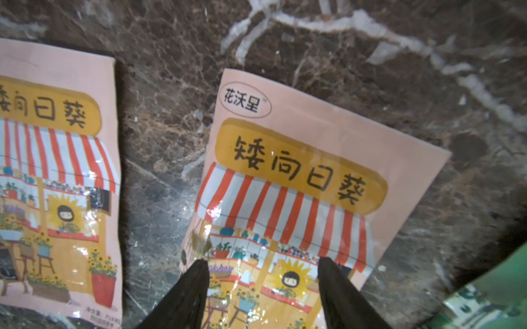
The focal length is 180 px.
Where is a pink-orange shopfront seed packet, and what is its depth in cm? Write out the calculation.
Location: (61, 274)
Endpoints: (61, 48), (61, 314)
Size in the image = 314 - 48 = 266 px
Physical size ≈ 17.5 cm
Distance from the camera = focal length × physical size / size in the image = 180 × 17.5 / 266 = 11.8 cm
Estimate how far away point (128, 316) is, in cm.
13.8
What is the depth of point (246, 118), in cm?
9.0
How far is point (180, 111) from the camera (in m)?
0.099
